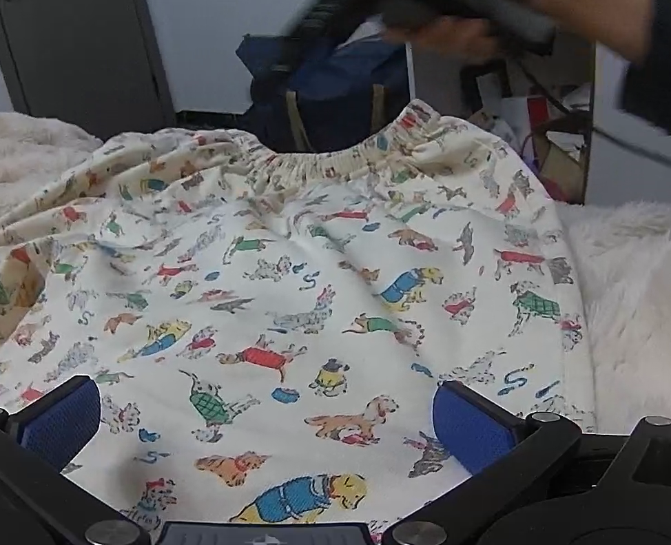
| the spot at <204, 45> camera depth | 184.4 cm |
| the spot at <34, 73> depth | 162.5 cm |
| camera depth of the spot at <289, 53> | 32.3 cm |
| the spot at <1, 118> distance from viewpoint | 63.4 cm |
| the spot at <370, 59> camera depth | 134.3 cm |
